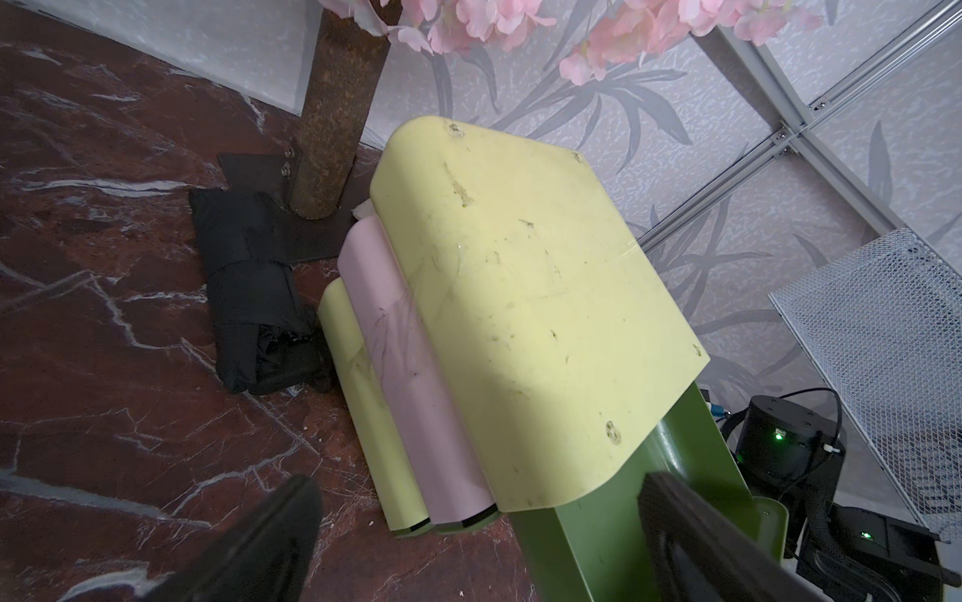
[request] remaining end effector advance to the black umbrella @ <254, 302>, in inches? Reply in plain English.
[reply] Counting only the direction the gripper points, the black umbrella @ <254, 302> is ahead of the jaw tips by 6.8 in.
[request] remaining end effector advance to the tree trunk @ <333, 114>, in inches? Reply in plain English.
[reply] Counting only the direction the gripper points, the tree trunk @ <333, 114> is ahead of the jaw tips by 10.5 in.
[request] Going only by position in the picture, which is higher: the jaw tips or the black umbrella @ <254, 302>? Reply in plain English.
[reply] The black umbrella @ <254, 302> is higher in the picture.
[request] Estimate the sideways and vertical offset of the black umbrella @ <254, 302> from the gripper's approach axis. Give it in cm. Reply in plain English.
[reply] In the gripper frame, pointing the fingers straight at the black umbrella @ <254, 302> calls for a shift of 17.6 cm to the left and 3.3 cm down.
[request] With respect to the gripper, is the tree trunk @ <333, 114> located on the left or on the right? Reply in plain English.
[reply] To reach the tree trunk @ <333, 114>, the hand has to go left.
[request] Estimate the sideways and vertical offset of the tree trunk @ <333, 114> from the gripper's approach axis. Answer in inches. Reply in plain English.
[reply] The alignment correction needed for the tree trunk @ <333, 114> in the gripper's frame is 5.0 in to the left and 3.5 in up.
